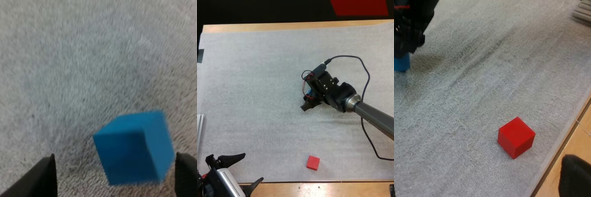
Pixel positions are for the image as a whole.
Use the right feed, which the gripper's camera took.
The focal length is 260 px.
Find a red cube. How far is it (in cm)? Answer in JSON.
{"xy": [515, 137], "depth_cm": 38.5}
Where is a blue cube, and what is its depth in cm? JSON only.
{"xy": [397, 62], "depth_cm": 49.7}
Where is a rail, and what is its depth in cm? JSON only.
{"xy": [585, 11], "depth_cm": 60.1}
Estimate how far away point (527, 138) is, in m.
0.38
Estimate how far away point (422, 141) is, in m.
0.43
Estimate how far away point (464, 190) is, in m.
0.38
